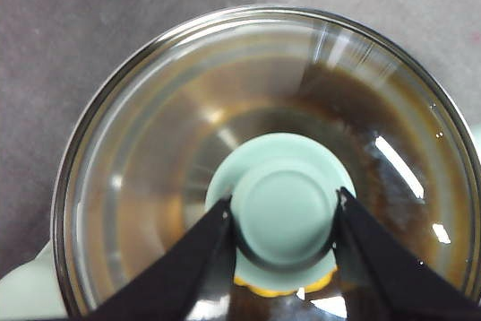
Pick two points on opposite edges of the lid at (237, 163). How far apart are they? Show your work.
True span ~ 15.1 cm
Endpoints: (58, 180), (471, 143)
Span in the image = sqrt((471 - 58)**2 + (180 - 143)**2) = 415 px
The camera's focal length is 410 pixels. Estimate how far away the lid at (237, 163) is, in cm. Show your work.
Depth = focal length * true span / span in the image = 410 * 15.1 / 415 = 14.9 cm
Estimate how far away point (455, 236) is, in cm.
15.2
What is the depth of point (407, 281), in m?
0.07
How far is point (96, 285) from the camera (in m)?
0.15
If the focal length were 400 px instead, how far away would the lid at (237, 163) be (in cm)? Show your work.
Depth = focal length * true span / span in the image = 400 * 15.1 / 415 = 14.6 cm
